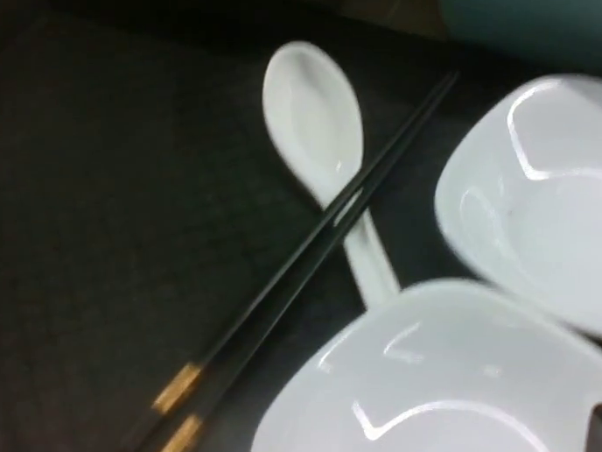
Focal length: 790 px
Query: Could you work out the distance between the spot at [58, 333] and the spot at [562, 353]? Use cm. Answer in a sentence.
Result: I'd say 20 centimeters.
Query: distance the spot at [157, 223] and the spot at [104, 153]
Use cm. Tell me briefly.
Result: Looks like 5 centimeters.
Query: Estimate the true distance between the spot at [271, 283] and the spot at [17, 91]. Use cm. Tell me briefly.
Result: Straight line: 18 centimeters.
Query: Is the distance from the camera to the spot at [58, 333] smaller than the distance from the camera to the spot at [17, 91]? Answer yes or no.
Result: yes
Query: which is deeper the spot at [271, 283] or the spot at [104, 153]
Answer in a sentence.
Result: The spot at [104, 153] is further away.
